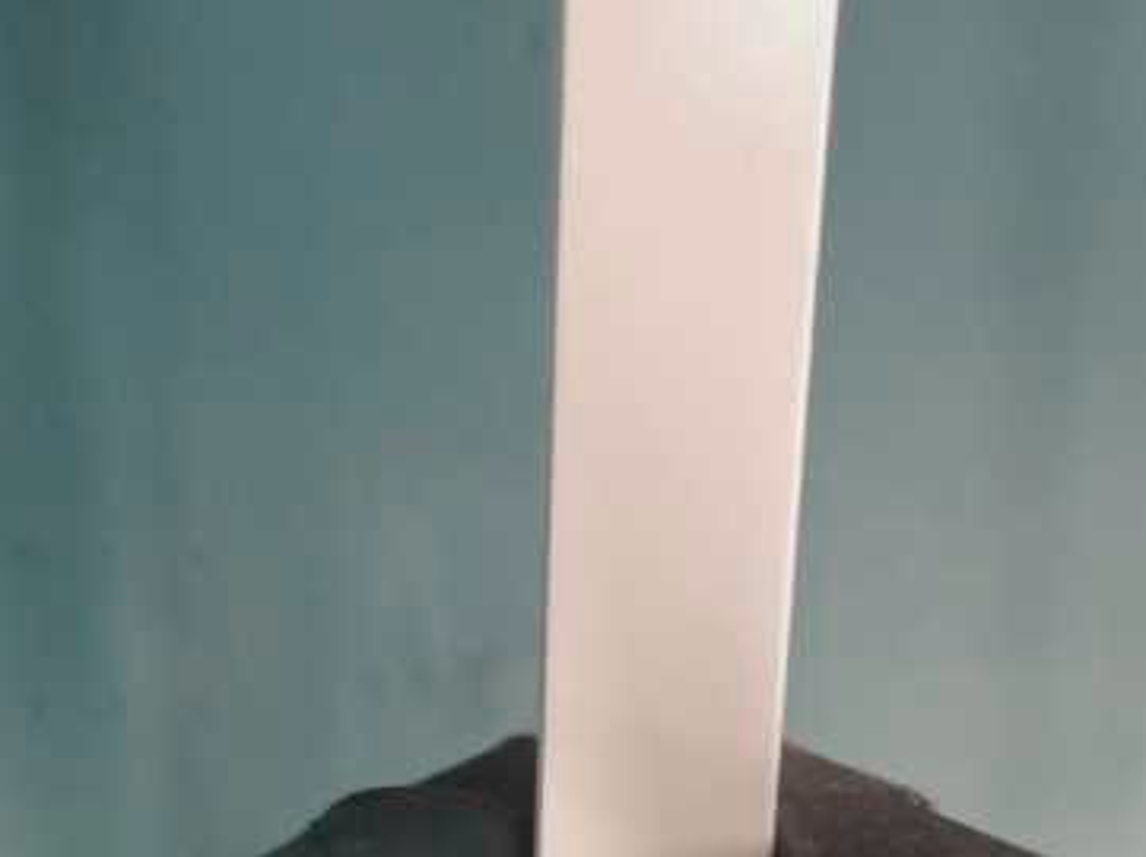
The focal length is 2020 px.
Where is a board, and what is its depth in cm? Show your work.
Location: (680, 376)
Edge pixels: (546, 614), (790, 622)
Apparent size = sqrt((790 - 546)**2 + (622 - 614)**2) = 244 px
Actual size ~ 1.5 cm
Depth = focal length * actual size / apparent size = 2020 * 1.5 / 244 = 12.4 cm
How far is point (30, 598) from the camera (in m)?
0.465
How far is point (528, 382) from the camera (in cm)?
45.3
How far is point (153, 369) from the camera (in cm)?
45.4
